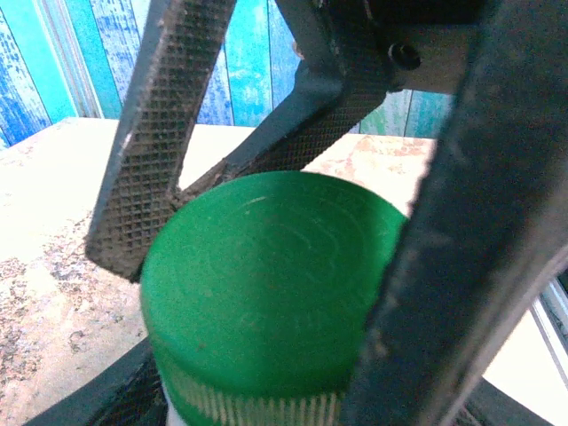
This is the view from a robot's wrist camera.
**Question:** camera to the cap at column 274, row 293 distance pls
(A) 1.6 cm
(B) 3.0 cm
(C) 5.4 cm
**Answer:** (C) 5.4 cm

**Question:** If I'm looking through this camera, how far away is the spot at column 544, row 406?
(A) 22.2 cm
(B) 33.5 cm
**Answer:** (A) 22.2 cm

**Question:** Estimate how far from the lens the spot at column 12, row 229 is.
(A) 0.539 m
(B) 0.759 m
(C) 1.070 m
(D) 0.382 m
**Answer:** (D) 0.382 m

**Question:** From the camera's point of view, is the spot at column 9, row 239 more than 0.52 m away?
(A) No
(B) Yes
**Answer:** (A) No

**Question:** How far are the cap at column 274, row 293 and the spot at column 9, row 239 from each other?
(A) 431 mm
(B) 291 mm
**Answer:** (A) 431 mm

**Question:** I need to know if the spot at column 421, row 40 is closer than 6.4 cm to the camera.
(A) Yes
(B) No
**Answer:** (B) No

